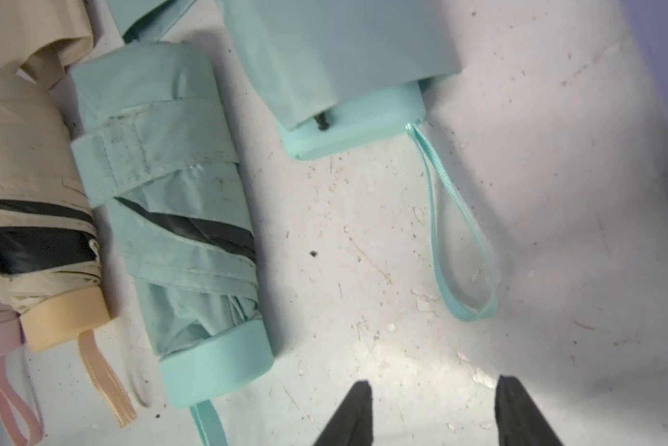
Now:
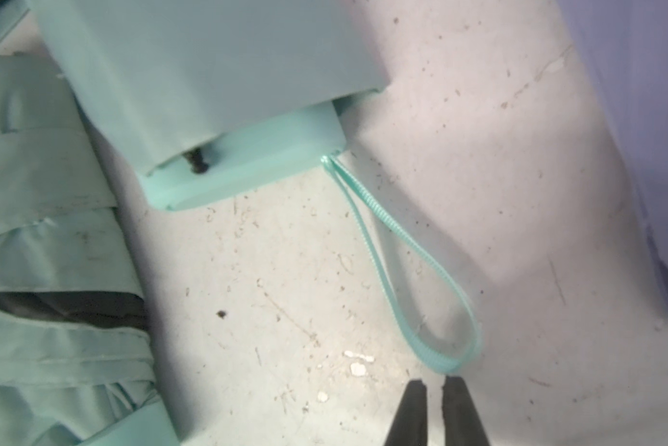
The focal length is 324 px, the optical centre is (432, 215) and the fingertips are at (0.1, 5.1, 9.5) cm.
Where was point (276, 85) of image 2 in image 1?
[383, 62]
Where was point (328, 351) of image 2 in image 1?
[399, 289]
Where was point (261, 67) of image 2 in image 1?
[374, 48]
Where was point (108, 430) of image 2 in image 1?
[227, 332]
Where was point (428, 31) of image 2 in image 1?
[501, 21]
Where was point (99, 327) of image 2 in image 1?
[227, 251]
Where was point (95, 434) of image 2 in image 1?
[219, 333]
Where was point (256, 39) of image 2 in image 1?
[371, 26]
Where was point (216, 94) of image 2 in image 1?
[343, 66]
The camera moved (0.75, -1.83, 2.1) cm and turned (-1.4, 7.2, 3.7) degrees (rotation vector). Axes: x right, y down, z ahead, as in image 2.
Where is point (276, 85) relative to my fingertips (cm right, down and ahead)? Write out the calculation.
Match in image 1: (383, 62)
Lens distortion: small
With the camera's turn undone = (383, 62) rotated by (1.4, -7.2, -3.7) degrees = (329, 52)
Shift in x = 329 − 276 = 53 px
Pixels from centre = 329 − 432 = -103 px
Depth = (focal length × move right − pixels from centre × move ahead) / shift = (324 × 0.75 − (-103) × 2.1) / 53 = (243 − (-216.3)) / 53 = 459.3 / 53 = 8.7 cm
Right of the camera ≈ -4.2 cm
Down from the camera ≈ -3.2 cm
From the fingertips = (right, down, depth) − fingertips = (-4.2, -3.2, 8.7) − (0.1, 5.1, 9.5) = (-4.3, -8.3, -0.8) cm
Would the fingertips close on that exact spot? no
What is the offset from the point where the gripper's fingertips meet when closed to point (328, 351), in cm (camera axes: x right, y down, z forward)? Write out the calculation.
Match in image 1: (399, 289)
Lens distortion: small
With the camera's turn undone = (399, 289) rotated by (1.4, -7.2, -3.7) degrees = (362, 285)
Shift in y = 285 − 351 = -66 px
Pixels from centre = 285 − 215 = 70 px
Depth = (focal length × move down − pixels from centre × move ahead) / shift = (324 × (-1.83) − 70 × 2.1) / (-66) = (-592.92 − 147) / (-66) = -739.92 / (-66) = 11.2 cm
Right of the camera ≈ -3.6 cm
Down from the camera ≈ 4.4 cm
From the fingertips = (right, down, depth) − fingertips = (-3.6, 4.4, 11.2) − (0.1, 5.1, 9.5) = (-3.7, -0.7, 1.7) cm
Would the fingertips close on that exact spot? no
